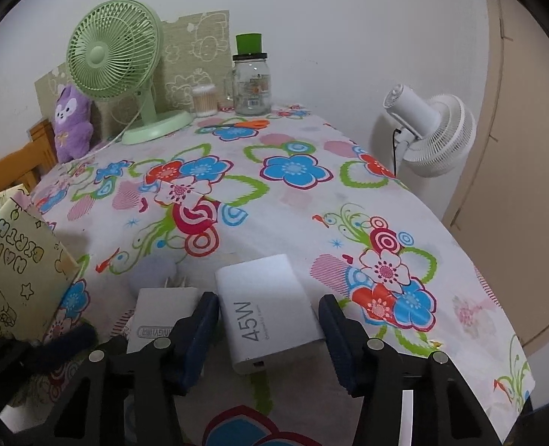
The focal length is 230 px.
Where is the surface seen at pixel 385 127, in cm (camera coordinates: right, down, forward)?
(38.1, -33.7, 68.3)

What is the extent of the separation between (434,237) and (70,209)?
1.429 feet

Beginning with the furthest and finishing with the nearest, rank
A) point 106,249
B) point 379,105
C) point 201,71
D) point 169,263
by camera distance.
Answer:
point 379,105
point 201,71
point 106,249
point 169,263

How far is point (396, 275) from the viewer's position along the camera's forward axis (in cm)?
14.7

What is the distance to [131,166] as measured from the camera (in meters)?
0.30

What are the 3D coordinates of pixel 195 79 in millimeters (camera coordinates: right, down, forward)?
(-198, -372, 485)

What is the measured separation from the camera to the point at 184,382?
0.06 metres

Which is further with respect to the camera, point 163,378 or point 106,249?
point 106,249

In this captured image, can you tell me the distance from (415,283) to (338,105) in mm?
624

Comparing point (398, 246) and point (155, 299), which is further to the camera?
point (398, 246)

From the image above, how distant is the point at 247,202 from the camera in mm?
213

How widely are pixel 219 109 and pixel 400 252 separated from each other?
53.2 centimetres

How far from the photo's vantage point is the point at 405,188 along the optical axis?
0.774 ft

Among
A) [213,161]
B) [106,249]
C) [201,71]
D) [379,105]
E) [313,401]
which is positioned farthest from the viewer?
[379,105]

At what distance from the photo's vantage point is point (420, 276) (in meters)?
0.14

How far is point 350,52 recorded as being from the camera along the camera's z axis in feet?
1.64

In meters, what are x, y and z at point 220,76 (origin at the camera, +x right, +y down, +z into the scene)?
(-0.136, -0.380, 0.496)

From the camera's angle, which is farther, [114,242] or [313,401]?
[114,242]

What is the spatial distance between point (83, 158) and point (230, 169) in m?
0.43

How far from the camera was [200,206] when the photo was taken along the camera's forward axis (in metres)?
0.21

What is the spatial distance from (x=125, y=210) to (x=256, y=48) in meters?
0.39

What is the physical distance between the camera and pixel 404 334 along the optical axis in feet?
0.36

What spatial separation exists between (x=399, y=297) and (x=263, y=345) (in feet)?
0.32
